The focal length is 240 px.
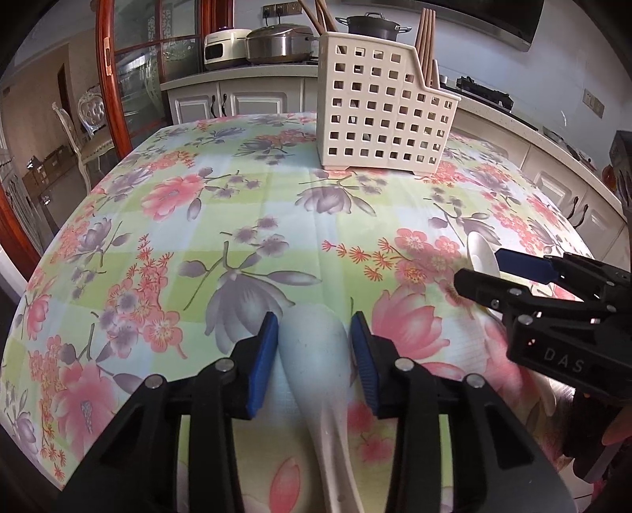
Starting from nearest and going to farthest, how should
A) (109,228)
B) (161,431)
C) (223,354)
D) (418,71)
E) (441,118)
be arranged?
(161,431) → (223,354) → (418,71) → (109,228) → (441,118)

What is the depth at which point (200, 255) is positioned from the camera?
0.163 metres

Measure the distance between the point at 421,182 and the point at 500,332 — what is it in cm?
18.5

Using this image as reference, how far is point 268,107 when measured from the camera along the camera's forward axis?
75.0cm

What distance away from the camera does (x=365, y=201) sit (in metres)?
0.214

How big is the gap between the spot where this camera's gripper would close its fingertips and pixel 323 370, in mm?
31

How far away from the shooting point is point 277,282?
151 mm

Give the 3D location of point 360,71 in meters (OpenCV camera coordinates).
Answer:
(0.042, -0.172, 0.171)

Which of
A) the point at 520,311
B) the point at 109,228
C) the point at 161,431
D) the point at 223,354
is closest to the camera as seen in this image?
the point at 161,431

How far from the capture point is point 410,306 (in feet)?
0.467

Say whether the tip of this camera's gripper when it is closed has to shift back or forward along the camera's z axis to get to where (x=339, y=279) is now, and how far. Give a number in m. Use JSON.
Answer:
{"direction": "forward", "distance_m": 0.024}

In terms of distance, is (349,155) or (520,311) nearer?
(520,311)

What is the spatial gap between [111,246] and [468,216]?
351 millimetres

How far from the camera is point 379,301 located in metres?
0.145

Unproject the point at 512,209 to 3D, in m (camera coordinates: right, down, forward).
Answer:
(0.261, -0.067, 0.239)

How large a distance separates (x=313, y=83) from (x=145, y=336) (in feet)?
2.615

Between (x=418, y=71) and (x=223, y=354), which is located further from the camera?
(x=418, y=71)

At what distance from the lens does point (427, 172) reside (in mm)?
254

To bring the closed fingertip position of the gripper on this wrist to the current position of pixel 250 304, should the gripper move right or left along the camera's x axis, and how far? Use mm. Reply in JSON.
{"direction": "left", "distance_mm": 38}

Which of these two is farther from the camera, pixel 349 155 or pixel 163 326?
pixel 349 155

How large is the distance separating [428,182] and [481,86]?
77.2cm

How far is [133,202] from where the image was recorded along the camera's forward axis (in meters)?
0.210

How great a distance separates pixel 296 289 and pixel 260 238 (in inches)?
2.04

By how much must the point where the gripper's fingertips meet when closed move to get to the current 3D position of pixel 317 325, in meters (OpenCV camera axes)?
(0.002, -0.002, -0.014)

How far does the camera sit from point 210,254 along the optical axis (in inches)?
6.47

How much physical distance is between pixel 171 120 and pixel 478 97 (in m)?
1.504

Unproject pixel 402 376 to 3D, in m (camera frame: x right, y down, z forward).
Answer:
(0.030, 0.039, 0.071)
